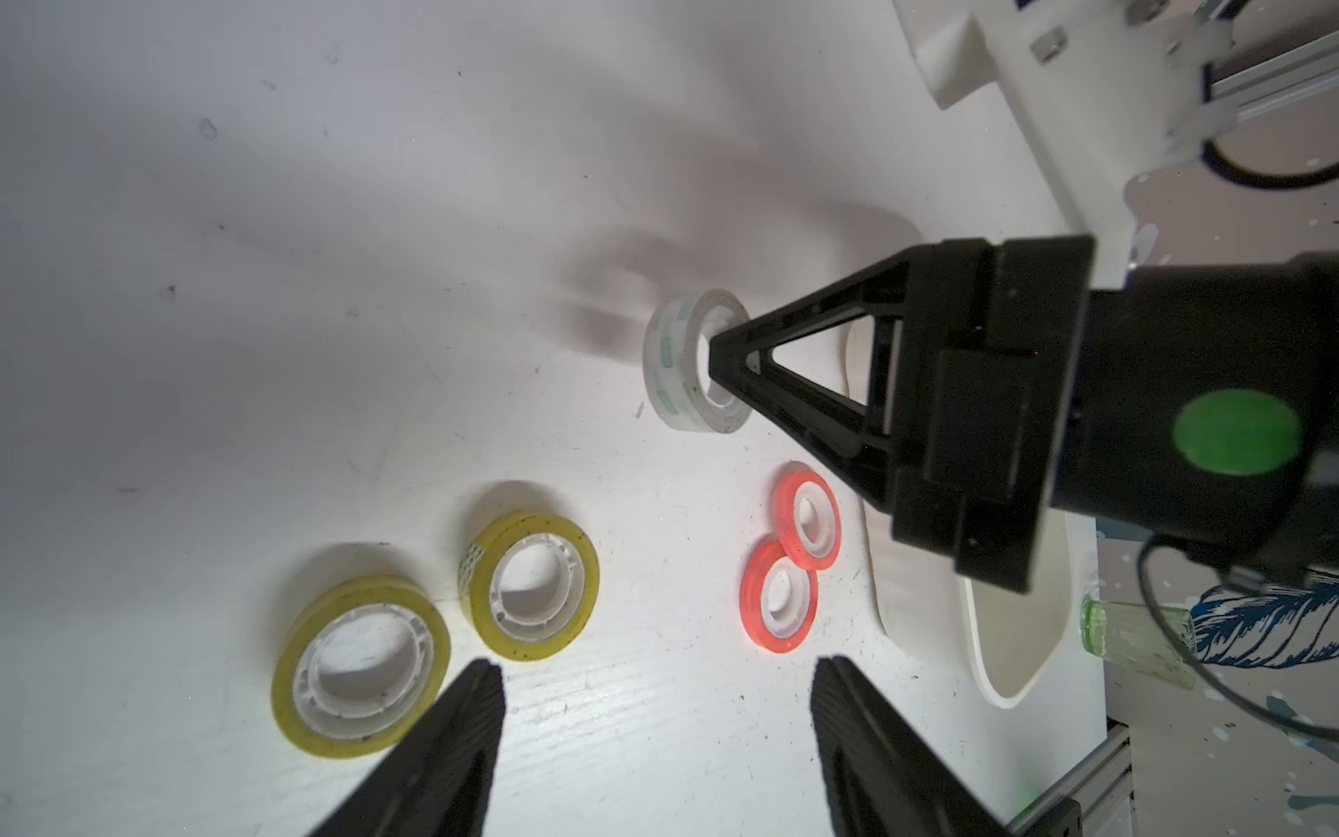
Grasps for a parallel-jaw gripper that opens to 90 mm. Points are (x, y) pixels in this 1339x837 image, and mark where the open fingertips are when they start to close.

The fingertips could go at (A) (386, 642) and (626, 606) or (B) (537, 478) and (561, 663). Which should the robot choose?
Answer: B

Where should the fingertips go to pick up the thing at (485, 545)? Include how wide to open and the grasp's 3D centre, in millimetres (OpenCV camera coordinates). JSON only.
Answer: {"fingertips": [[520, 477], [524, 682]], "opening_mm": 72, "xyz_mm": [-53, 60, 178]}

